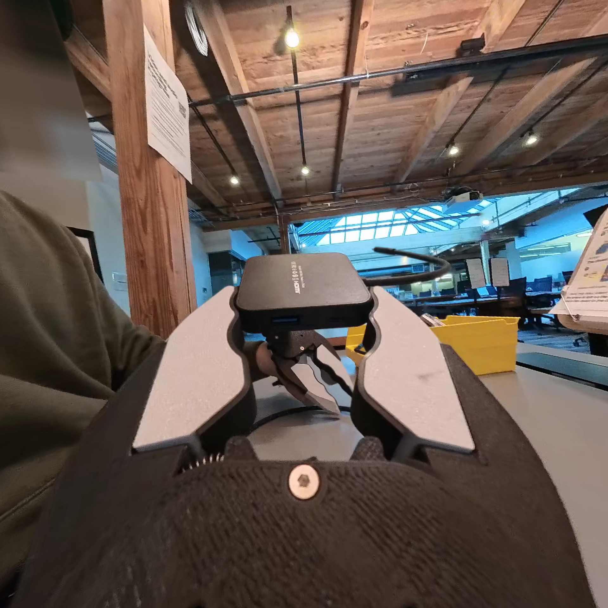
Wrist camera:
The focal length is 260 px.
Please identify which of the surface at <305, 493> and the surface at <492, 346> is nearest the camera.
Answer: surface at <305, 493>
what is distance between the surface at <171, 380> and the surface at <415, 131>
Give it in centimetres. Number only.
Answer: 506.7
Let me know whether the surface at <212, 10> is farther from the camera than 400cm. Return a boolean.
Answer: false
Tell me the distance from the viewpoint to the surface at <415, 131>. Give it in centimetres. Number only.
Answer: 397.4
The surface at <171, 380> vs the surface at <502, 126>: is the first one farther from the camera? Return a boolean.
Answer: false
